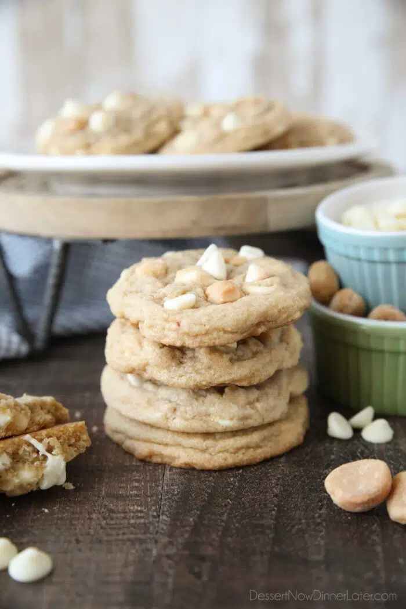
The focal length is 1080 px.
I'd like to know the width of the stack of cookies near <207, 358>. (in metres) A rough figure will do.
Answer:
Around 0.08 m.
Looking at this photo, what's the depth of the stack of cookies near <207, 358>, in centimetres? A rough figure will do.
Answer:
Around 41 cm.
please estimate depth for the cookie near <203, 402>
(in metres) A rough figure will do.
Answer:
Around 0.42 m.
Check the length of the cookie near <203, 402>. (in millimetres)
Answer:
Around 77 mm.
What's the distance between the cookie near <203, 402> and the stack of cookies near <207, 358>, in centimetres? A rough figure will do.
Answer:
Around 2 cm.
